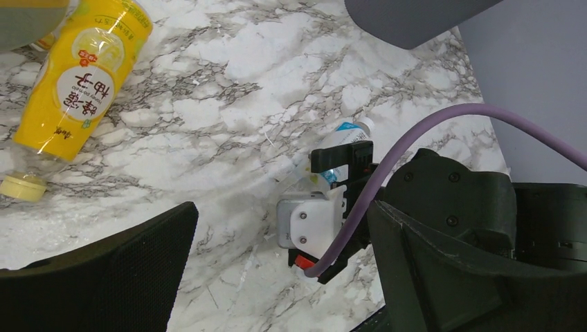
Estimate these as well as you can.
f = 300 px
### For an observer opposite the camera and looking at it, does the yellow bottle @ (x=86, y=68) appear to the right of the blue label @ (x=347, y=126)?
yes

### If you convert top-origin pixel y to y-up coordinates using y' = height - y, which has the smaller y', the blue label @ (x=347, y=126) or the yellow bottle @ (x=86, y=68)?
the blue label

### After turning this image a quarter turn clockwise, is the blue label @ (x=347, y=126) below or above the yellow bottle @ (x=86, y=68)?
below

